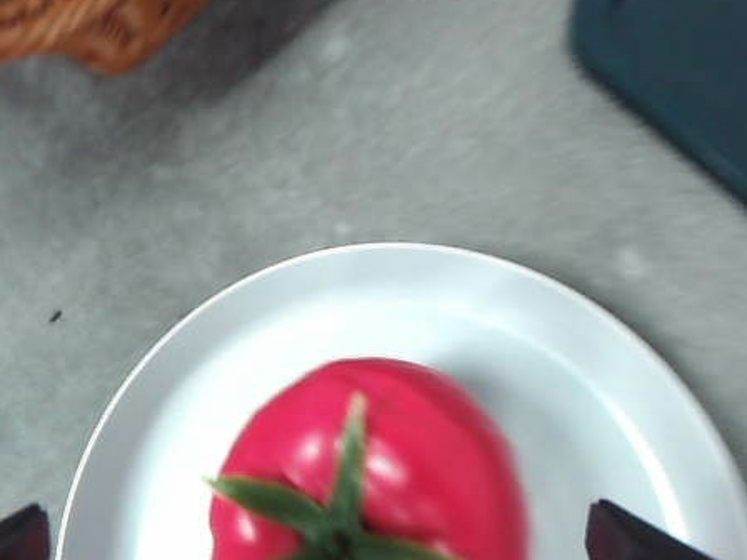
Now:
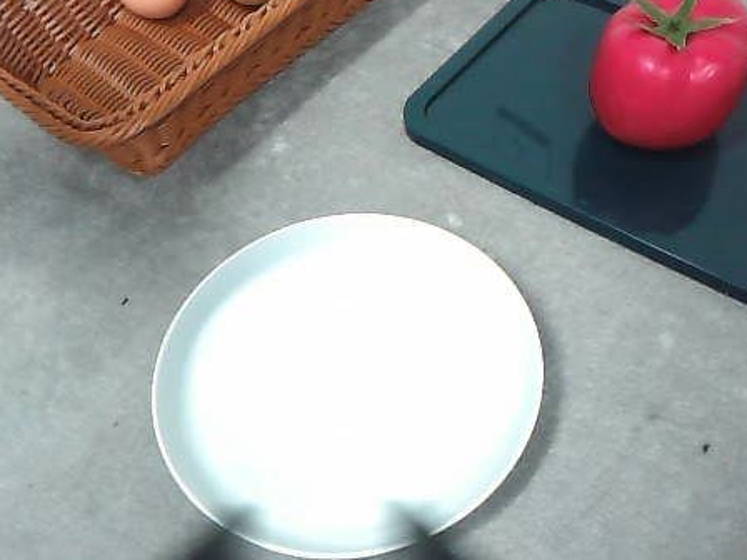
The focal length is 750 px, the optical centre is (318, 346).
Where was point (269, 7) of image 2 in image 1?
out of view
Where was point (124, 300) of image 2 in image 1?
[54, 316]
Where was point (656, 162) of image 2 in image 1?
out of view
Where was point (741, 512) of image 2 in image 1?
out of view
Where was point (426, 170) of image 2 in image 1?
[594, 141]
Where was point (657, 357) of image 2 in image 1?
out of view
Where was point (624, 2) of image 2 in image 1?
out of view
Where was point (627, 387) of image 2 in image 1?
out of view
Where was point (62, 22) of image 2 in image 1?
out of view
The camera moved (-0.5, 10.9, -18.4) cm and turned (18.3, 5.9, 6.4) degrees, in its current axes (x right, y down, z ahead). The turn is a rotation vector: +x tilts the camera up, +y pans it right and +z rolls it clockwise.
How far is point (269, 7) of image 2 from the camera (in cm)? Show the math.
In image 1: out of view, so can't triangulate
Depth by eye ≈ 44.7 cm
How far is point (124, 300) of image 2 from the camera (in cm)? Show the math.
In image 1: (54, 316)
Lens distortion: small
Without the rotation = (54, 316) rotated by (-18.3, -5.9, -6.4) degrees = (-40, 603)
Parallax in y = 603 − 300 = 303 px
Pixels from centre = 603 − 346 = 257 px
Depth = (focal length × move down − pixels from centre × move ahead) / parallax = (750 × 10.9 − 257 × (-18.4)) / 303 = (8175 − (-4728.8)) / 303 = 12903.8 / 303 = 42.6 cm
